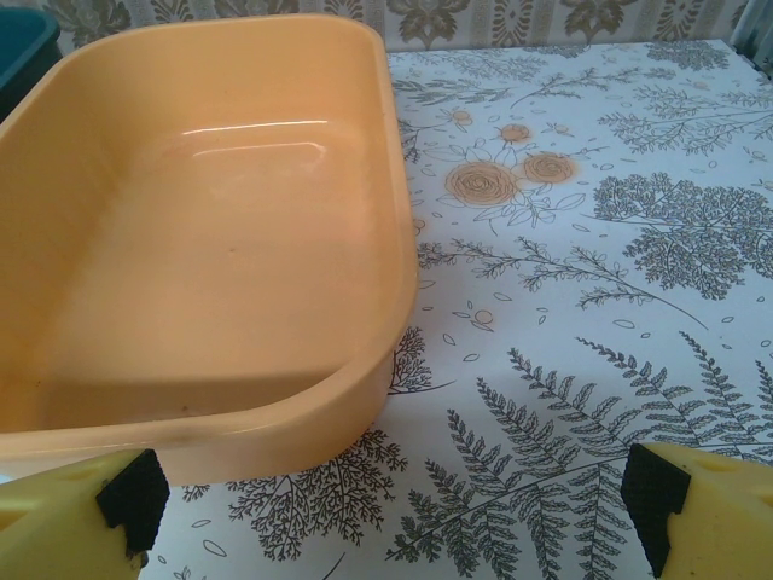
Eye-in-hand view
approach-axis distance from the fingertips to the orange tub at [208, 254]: 147 millimetres
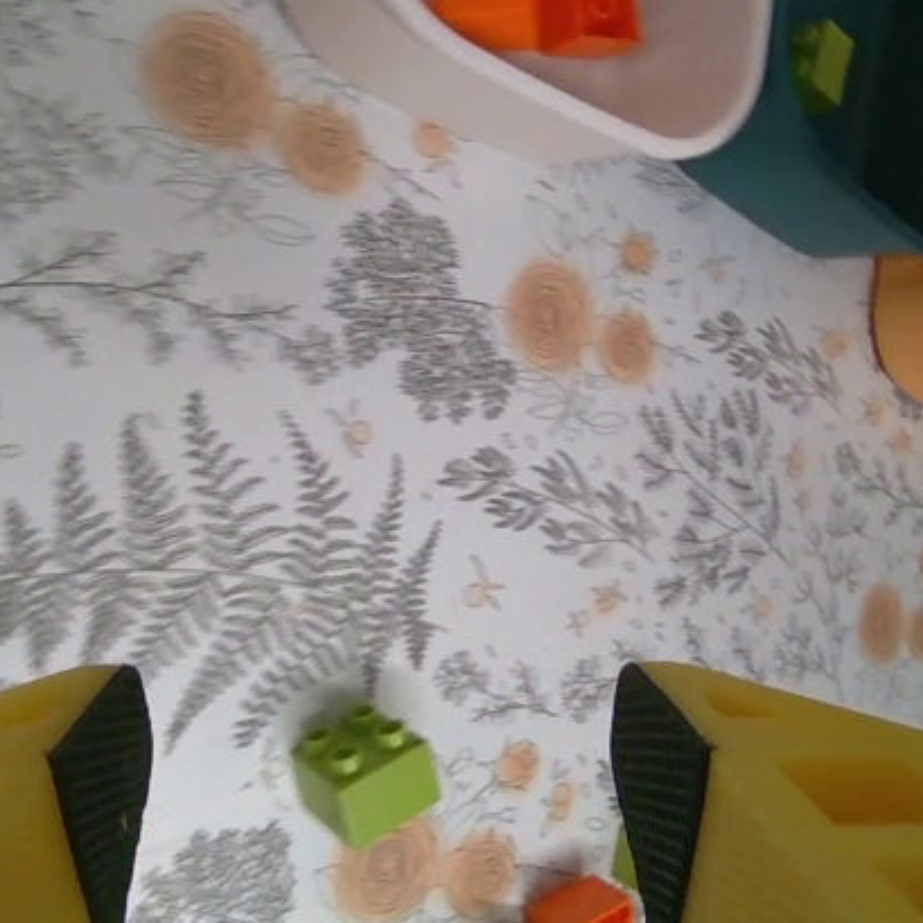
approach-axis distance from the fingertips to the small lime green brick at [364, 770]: 105 millimetres
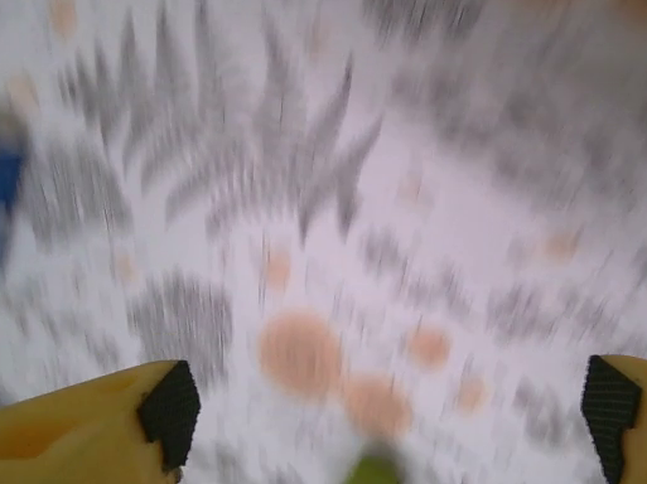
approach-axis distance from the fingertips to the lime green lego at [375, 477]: 68 millimetres
